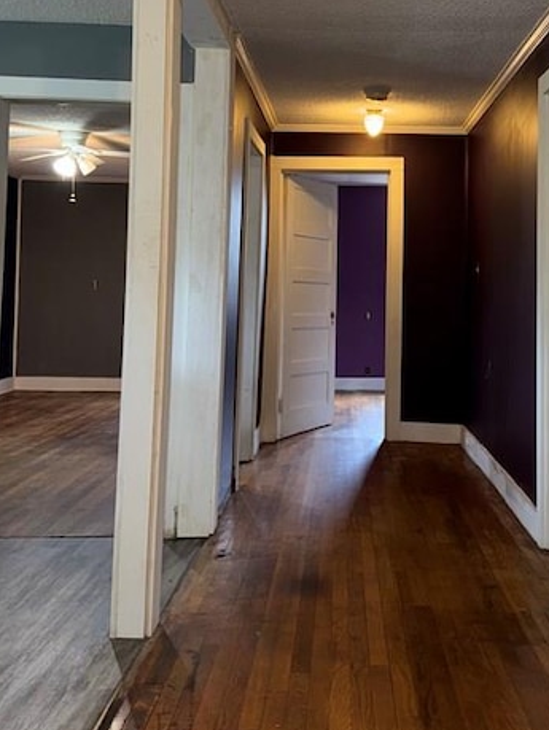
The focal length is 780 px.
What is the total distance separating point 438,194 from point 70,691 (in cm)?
424

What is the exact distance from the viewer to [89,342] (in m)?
8.80

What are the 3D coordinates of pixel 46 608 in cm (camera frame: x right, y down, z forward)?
(-75, 80, 288)

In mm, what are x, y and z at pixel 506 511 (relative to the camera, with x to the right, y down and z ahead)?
(1177, 731, 3971)

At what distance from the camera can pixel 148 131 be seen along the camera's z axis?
2432mm

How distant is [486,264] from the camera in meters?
4.78

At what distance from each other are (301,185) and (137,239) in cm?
349

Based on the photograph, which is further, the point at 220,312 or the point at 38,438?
the point at 38,438

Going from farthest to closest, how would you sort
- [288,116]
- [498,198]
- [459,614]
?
[288,116] → [498,198] → [459,614]

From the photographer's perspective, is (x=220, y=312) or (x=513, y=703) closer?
(x=513, y=703)

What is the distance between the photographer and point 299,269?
5.81 meters

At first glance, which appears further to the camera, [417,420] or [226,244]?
[417,420]

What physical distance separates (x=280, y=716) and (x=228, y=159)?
228 centimetres

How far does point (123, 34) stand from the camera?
3.53 meters

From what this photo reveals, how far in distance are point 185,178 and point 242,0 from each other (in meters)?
0.82

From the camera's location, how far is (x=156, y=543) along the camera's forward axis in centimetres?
259

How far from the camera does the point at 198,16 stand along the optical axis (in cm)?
298

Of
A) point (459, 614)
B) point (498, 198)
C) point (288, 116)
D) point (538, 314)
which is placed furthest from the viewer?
point (288, 116)

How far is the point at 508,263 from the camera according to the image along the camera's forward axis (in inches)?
161

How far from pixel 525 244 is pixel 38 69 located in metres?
2.42

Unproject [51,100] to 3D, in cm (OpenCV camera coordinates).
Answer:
(-102, -122, 360)

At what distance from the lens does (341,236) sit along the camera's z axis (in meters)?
9.30

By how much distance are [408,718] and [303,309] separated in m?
4.08
